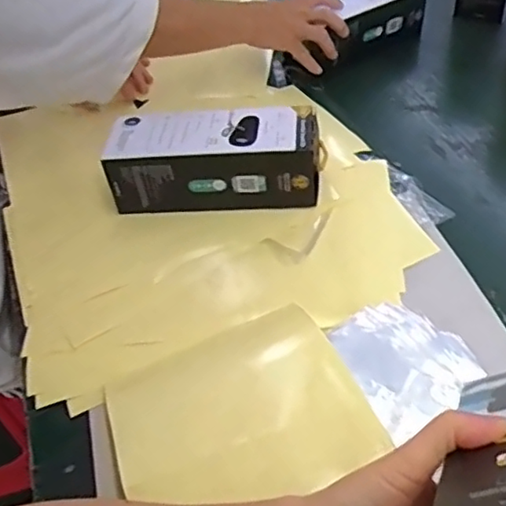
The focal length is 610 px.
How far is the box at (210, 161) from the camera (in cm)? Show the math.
Endpoints: (100, 162), (320, 155)
Physical size ≈ 22.0 cm
Size in pixels = √((320 − 100)² + (162 − 155)²) = 220 px
Distance from the camera = focal length × physical size ÷ size in pixels = 610 × 22.0 ÷ 220 = 61.0 cm
